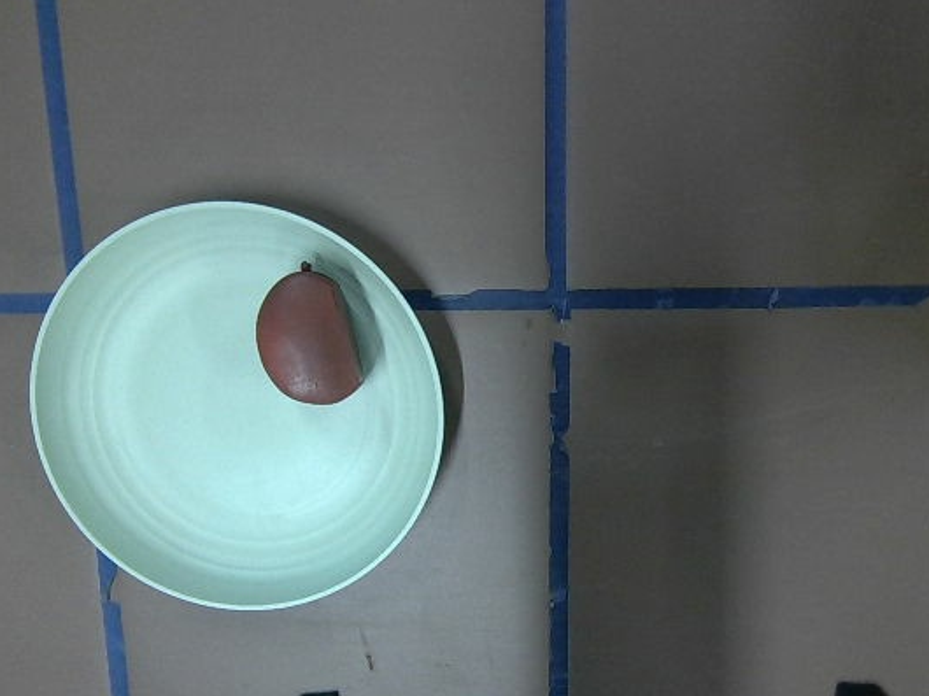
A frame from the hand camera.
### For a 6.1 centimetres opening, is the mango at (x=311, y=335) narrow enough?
Yes.

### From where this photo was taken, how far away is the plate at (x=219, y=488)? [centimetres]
About 42.2 centimetres.

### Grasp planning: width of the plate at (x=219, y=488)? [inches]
About 7.8 inches.

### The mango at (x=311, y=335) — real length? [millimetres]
About 60 millimetres.

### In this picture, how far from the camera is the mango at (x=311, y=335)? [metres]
About 0.365 metres.

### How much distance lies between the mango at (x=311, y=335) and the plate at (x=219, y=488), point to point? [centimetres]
About 11.1 centimetres.

